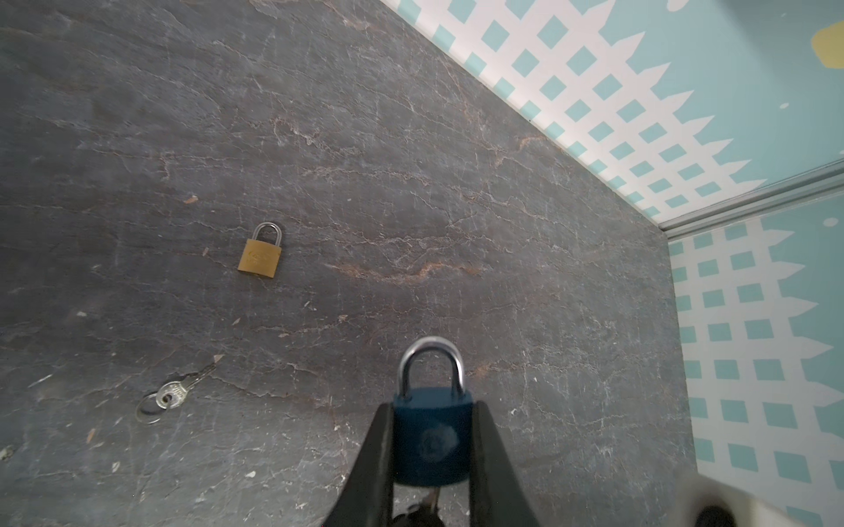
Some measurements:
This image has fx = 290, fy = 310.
To drag the brass padlock toward the centre of the photo, which way should it be pulled, right or left?
a. right b. left
a.
To put the brass padlock at the image centre by turning the camera, should the camera turn left or right?
a. right b. left
b.
